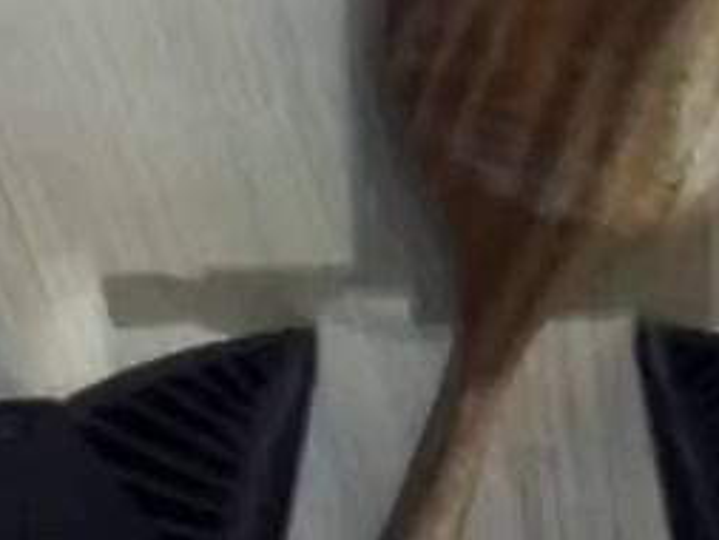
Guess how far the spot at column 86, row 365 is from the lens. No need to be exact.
22 centimeters
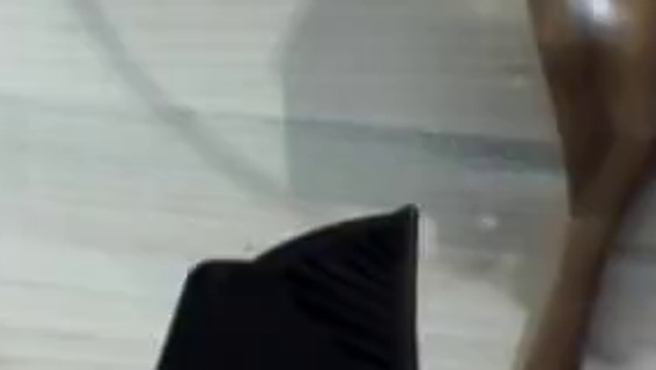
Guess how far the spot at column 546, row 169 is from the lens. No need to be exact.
22 centimeters
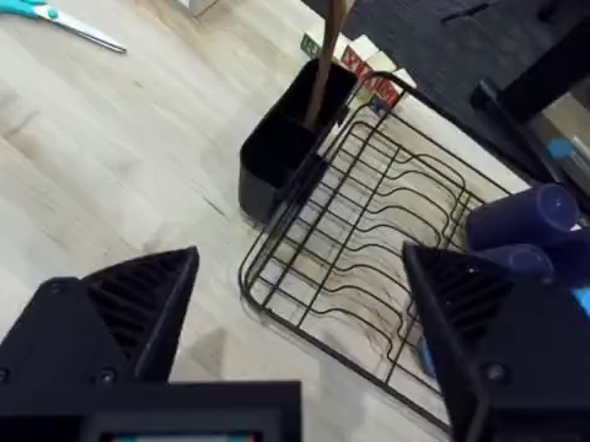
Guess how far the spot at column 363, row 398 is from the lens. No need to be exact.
47 centimeters
